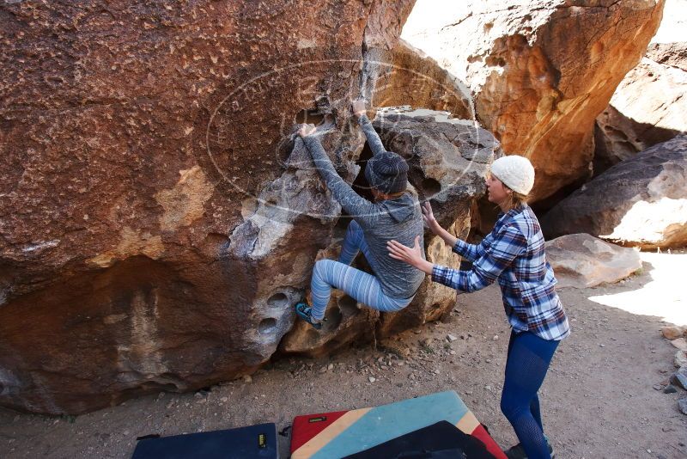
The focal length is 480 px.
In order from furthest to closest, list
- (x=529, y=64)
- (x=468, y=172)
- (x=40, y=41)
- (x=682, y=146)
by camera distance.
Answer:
(x=682, y=146)
(x=529, y=64)
(x=468, y=172)
(x=40, y=41)

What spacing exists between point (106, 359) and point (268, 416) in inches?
38.5

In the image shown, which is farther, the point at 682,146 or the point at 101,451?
the point at 682,146

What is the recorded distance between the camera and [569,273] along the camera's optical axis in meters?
4.88

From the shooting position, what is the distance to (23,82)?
186cm

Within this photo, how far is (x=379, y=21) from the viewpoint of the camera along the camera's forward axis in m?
2.94

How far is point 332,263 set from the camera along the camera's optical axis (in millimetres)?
2494

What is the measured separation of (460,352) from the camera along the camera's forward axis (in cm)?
355

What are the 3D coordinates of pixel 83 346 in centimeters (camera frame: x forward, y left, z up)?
(260, 140, -63)

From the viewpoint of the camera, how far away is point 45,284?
2.19 metres

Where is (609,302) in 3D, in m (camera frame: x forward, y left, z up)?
(4.36, -2.40, -0.66)

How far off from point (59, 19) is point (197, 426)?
2.20m

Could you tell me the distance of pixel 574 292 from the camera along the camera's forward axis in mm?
4625

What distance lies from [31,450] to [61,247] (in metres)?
1.40

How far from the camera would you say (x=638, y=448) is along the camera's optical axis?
2.67 meters

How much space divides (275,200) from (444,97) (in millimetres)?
3048

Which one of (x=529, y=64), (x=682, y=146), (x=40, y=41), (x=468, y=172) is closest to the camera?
(x=40, y=41)

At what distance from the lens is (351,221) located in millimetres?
2740

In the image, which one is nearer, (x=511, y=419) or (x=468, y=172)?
(x=511, y=419)

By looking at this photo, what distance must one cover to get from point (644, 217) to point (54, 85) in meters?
6.05

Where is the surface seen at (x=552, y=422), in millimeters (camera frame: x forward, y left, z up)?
(2871, -1244, -1147)

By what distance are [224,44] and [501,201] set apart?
55.5 inches

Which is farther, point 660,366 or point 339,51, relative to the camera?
point 660,366
